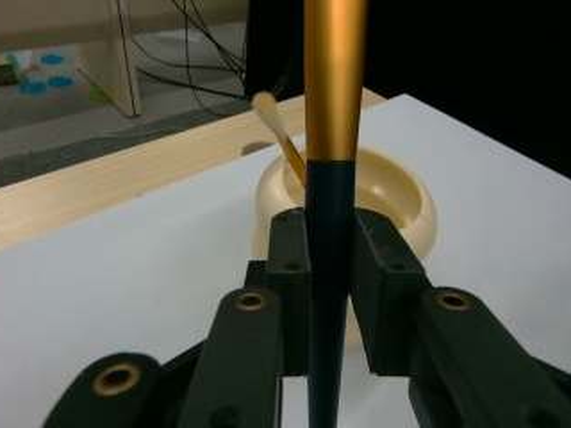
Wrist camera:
[request] Has the holder at pixel (404, 202) got more than 500 mm of space between it and the camera? (yes/no)
[reply] No
[request] Has the makeup brush at pixel (331, 195) got more than 40 mm of space between it and the camera? (yes/no)
[reply] Yes
[request] Has point (247, 150) got more than 1000 mm of space between it and the camera? (yes/no)
[reply] No
[request] Has point (54, 107) got more than 3600 mm of space between it and the camera? (yes/no)
[reply] No
[request] Has point (521, 248) got more than 140 mm of space between it and the camera? (yes/no)
[reply] Yes
[request] Has point (266, 348) got more than 20 mm of space between it and the camera? (yes/no)
[reply] Yes
[request] What's farther from the viewpoint: point (0, 84) or point (566, 254)?
[reply] Point (0, 84)
